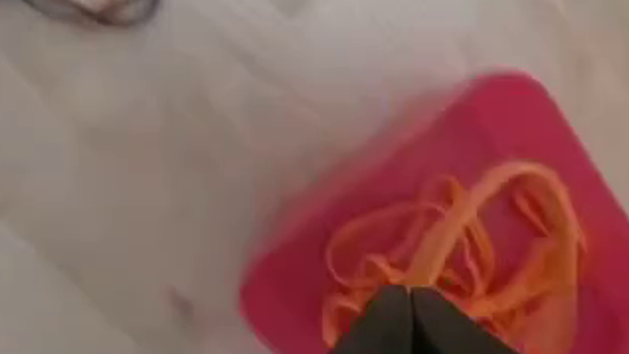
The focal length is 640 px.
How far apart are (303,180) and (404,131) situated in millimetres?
47

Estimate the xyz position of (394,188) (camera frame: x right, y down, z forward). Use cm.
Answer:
(3.5, 0.5, 27.7)

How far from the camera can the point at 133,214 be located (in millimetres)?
270

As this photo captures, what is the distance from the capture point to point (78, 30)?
0.255m

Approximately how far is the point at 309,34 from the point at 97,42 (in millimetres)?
83

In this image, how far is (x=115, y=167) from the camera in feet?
0.872

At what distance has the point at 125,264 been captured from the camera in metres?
0.273

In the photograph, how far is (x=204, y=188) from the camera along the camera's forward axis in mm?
271

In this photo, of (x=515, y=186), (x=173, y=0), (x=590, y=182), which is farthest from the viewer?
(x=515, y=186)

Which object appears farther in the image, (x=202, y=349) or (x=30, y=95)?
(x=202, y=349)

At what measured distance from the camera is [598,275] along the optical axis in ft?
0.949

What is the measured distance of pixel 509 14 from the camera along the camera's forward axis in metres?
0.269

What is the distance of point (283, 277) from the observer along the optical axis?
27.8 centimetres

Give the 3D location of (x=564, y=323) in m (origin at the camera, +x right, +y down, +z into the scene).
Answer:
(0.114, 0.067, 0.285)

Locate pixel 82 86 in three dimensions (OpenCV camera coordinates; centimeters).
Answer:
(-9.1, -3.5, 25.9)

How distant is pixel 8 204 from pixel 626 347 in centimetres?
28.6

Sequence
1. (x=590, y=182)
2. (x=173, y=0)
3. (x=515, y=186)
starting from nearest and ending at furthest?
(x=590, y=182)
(x=173, y=0)
(x=515, y=186)

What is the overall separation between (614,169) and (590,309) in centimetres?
6.7

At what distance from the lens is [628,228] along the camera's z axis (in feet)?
0.737

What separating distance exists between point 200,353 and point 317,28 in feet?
0.487

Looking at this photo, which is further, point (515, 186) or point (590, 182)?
point (515, 186)

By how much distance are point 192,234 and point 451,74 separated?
0.129 metres
